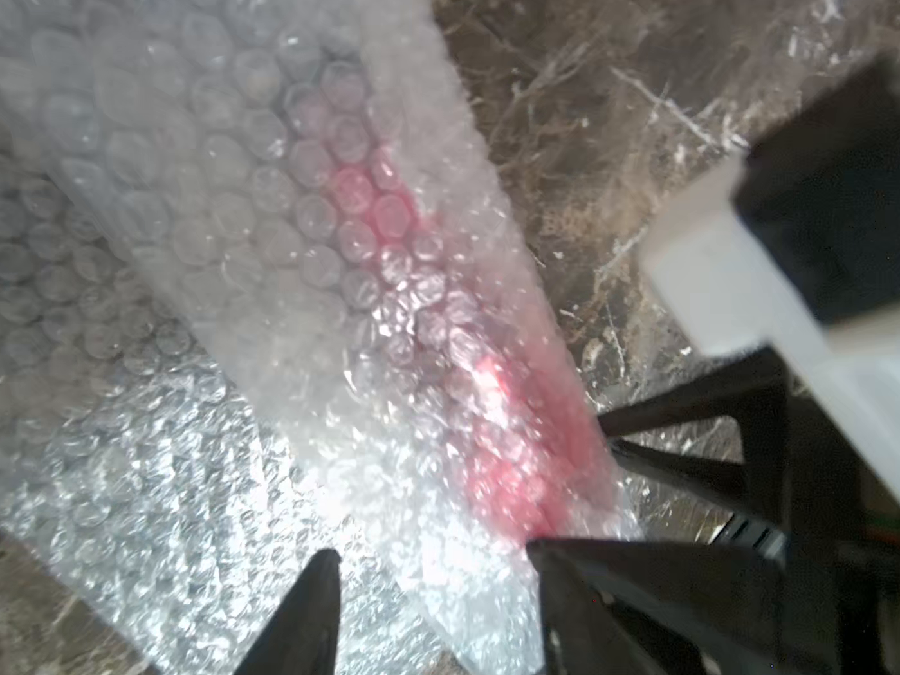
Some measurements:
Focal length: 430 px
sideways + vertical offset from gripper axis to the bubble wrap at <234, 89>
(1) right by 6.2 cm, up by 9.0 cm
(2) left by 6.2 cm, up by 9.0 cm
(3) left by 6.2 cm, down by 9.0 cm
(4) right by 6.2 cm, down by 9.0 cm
2
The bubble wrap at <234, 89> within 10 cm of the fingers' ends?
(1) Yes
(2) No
2
